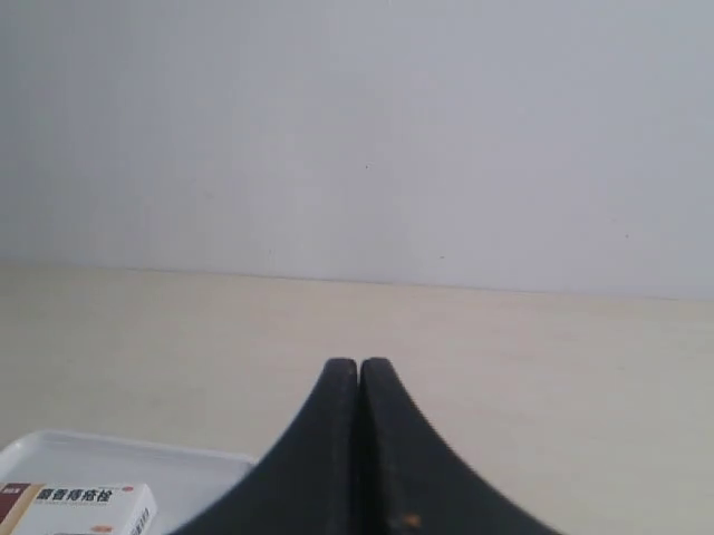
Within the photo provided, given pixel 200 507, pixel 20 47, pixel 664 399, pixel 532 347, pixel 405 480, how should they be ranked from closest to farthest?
pixel 405 480 < pixel 200 507 < pixel 664 399 < pixel 532 347 < pixel 20 47

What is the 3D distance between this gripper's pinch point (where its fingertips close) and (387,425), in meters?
0.03

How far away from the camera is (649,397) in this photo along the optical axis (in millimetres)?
499

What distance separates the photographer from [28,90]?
2.308ft

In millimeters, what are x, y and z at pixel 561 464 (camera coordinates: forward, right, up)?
(439, 163, -173)

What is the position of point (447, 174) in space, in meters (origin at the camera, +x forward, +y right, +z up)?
(0.626, 0.105, 0.081)

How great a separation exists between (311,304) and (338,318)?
48 mm

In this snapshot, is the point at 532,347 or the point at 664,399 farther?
the point at 532,347

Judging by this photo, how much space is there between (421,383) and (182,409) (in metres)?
0.23

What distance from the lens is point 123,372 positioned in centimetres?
58.9

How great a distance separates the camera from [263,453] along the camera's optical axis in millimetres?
472

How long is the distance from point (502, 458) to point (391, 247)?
306mm

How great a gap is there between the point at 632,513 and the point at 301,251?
464 millimetres

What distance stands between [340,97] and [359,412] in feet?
1.80

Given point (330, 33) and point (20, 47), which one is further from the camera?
point (20, 47)

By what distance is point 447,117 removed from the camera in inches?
23.44

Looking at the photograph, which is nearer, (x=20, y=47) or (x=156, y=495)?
(x=156, y=495)

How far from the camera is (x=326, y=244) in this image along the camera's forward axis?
71.2cm

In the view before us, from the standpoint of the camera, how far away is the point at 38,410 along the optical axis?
0.54 meters

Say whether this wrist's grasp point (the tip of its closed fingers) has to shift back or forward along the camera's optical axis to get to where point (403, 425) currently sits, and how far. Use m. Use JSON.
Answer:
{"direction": "back", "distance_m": 0.032}

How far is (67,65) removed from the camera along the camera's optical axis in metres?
0.67

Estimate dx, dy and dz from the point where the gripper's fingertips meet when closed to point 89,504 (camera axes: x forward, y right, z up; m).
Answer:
(0.277, -0.192, -0.152)

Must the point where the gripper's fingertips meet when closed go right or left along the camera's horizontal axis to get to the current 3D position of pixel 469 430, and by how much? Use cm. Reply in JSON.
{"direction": "right", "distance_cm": 9.7}

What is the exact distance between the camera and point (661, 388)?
0.51m

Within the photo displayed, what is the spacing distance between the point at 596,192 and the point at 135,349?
540 millimetres

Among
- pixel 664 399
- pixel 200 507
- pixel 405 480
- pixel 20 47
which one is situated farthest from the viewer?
pixel 20 47

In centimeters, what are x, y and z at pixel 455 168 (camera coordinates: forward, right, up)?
(62.1, 11.3, 8.7)
